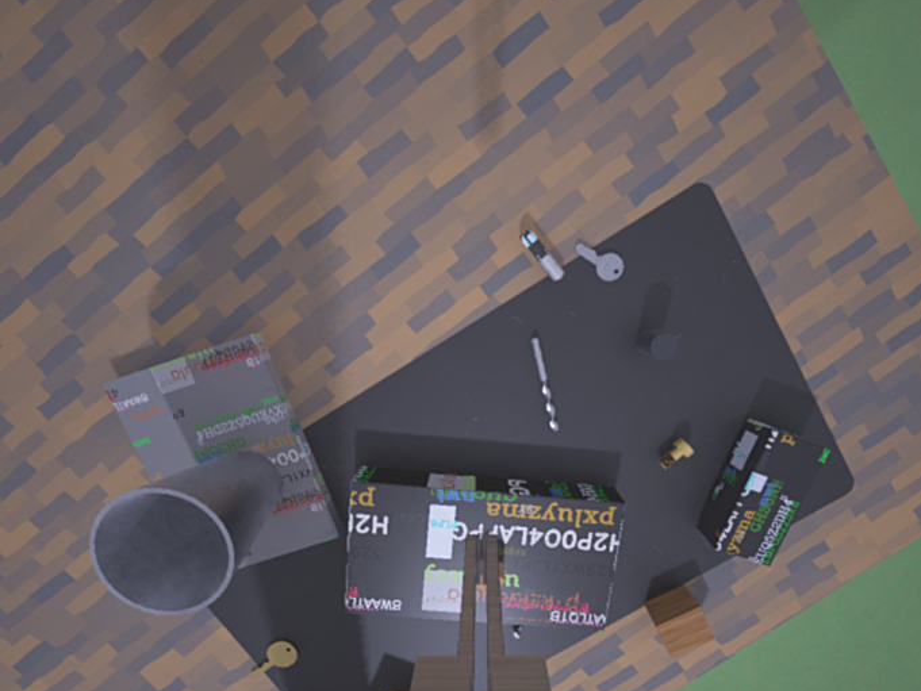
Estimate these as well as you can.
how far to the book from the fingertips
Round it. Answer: 25 cm.
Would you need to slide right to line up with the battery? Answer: Yes.
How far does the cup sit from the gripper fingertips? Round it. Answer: 24 cm.
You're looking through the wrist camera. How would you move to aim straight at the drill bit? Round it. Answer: Right by 5 cm, up by 4 cm.
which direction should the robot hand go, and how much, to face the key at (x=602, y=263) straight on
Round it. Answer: Right by 9 cm, up by 14 cm.
